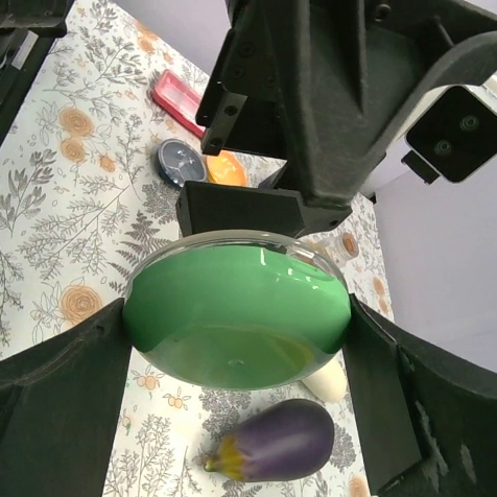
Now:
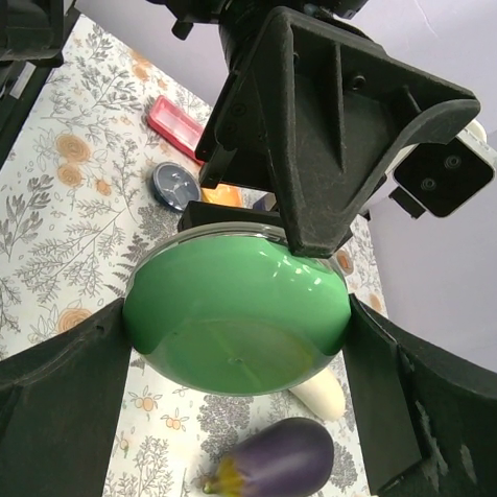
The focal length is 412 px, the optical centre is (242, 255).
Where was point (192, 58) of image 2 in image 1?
[198, 31]
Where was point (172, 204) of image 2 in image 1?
[177, 182]
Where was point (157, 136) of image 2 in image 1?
[162, 112]
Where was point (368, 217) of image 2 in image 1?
[373, 200]
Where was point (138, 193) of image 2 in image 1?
[142, 170]
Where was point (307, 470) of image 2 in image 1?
[307, 450]
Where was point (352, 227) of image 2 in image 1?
[357, 209]
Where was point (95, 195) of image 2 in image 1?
[99, 171]
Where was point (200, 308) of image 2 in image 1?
moved
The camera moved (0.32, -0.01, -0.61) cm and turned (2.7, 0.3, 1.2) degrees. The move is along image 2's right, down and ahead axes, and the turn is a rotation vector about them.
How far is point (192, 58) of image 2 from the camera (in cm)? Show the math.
Match in image 1: (198, 31)
Lens distortion: small
With the camera's turn undone = (198, 31) rotated by (-2.7, -0.3, -1.2) degrees = (193, 56)
Shift in y = 56 - 58 = -2 px, too small to triangulate
Depth: about 69.8 cm
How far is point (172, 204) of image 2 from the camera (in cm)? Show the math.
Match in image 1: (177, 182)
Lens distortion: small
With the camera's turn undone = (177, 182) rotated by (-2.7, -0.3, -1.2) degrees = (174, 203)
Shift in x = 174 - 172 = 2 px, too small to triangulate
Depth: about 52.3 cm
